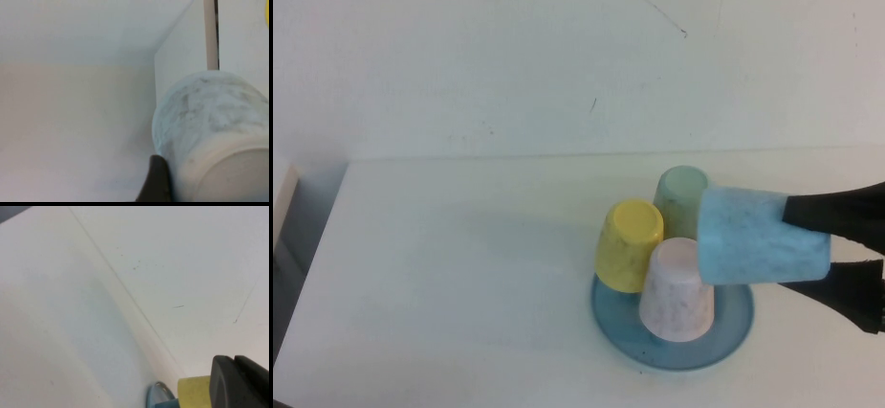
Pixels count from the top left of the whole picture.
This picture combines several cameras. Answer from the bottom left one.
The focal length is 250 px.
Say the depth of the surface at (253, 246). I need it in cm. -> I'd estimate 43.5 cm.
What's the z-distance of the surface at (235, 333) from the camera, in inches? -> Depth: 19.8 in.
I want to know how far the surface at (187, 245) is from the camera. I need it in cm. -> Its depth is about 45.2 cm.
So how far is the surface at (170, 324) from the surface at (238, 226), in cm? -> Roughly 21.4 cm in a straight line.
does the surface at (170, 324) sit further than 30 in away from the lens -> No.
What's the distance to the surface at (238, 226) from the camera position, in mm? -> About 427 mm from the camera.
